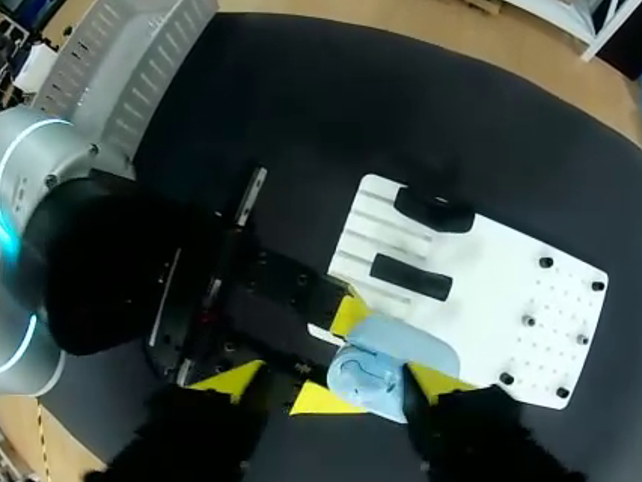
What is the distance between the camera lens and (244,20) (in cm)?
34.5

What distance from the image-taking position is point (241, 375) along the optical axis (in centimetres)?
9.9

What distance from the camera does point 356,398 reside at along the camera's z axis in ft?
0.40

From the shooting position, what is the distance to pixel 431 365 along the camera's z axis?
11.3cm

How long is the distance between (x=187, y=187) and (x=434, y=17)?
1409 mm

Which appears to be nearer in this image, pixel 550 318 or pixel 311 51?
pixel 550 318

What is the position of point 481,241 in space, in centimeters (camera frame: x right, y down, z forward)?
(14.8, 0.0, 27.0)

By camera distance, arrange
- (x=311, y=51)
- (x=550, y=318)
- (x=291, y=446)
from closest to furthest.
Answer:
(x=550, y=318), (x=291, y=446), (x=311, y=51)

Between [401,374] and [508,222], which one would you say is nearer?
[401,374]

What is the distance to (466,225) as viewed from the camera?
0.794 ft

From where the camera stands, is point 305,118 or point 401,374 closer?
point 401,374

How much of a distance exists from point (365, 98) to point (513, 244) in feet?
0.69

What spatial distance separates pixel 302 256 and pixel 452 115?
8.36 inches

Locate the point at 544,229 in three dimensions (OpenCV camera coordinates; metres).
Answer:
(0.228, -0.014, 0.269)

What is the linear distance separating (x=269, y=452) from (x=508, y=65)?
1.52 metres

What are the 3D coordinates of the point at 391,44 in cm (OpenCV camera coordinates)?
(7.6, -23.0, 31.3)

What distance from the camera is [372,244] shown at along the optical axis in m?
0.28

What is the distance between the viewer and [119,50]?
0.38m

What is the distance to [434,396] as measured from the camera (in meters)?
0.08

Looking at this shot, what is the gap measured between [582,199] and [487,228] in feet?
0.45

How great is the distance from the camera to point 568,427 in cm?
23.6

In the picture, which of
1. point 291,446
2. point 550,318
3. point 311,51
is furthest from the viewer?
point 311,51

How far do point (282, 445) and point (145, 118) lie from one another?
0.41m
